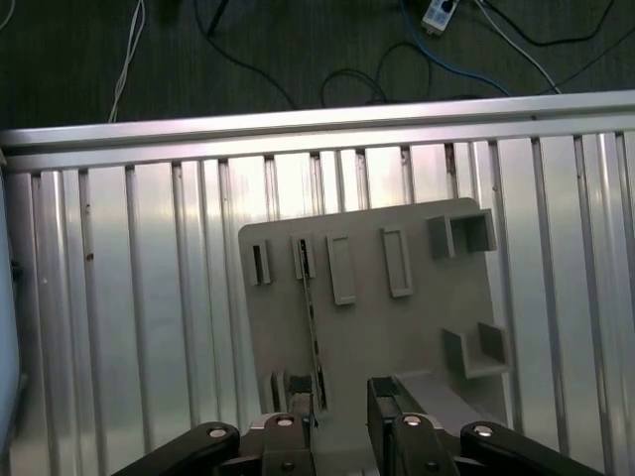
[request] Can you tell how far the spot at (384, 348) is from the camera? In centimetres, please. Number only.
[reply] 33.0
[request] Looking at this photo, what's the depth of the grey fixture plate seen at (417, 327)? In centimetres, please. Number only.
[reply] 33.2
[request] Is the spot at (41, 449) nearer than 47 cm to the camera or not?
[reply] yes
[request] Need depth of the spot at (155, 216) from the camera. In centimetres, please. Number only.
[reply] 33.5
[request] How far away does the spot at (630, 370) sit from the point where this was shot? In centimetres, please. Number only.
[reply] 34.6
